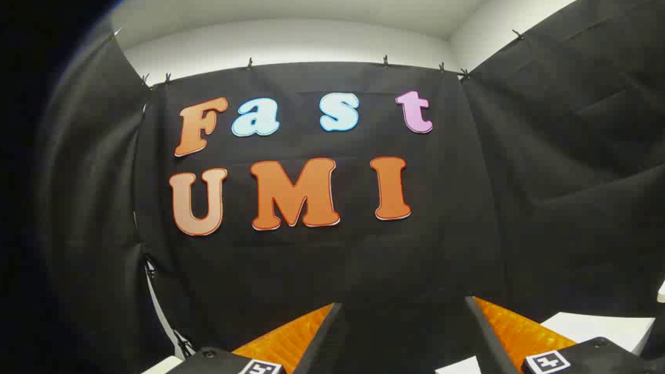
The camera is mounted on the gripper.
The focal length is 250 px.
How far is point 508,241 from where the picture was taken?
(a) 207 cm
(b) 116 cm
b
How far is point 406,250 from where the picture was taken?
(a) 113 cm
(b) 187 cm
a
How far is point 368,287 from where the picture was taken?
(a) 165 cm
(b) 385 cm
(c) 108 cm
(d) 252 cm
c
